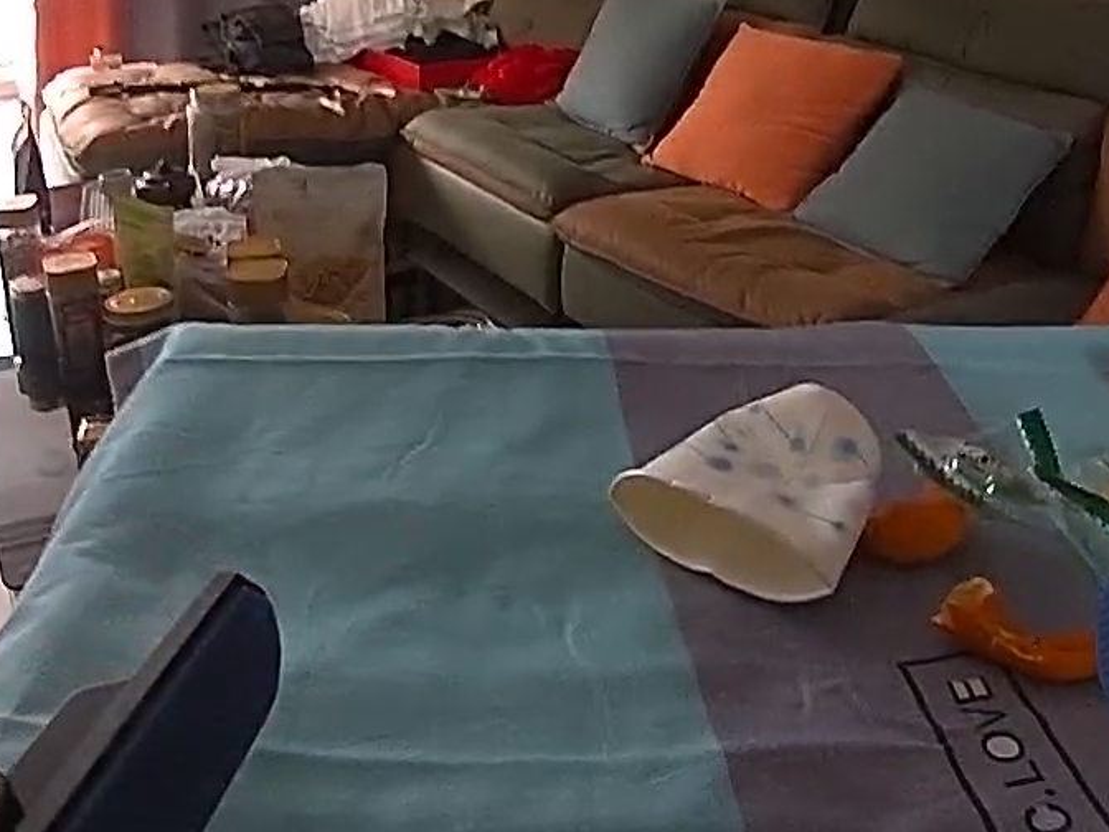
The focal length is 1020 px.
Does the tipped paper cup lie within pixel columns width / 2 to width?
Yes

If the tipped paper cup had to be moved to sit on the centre marker, should it go right or left?
Left

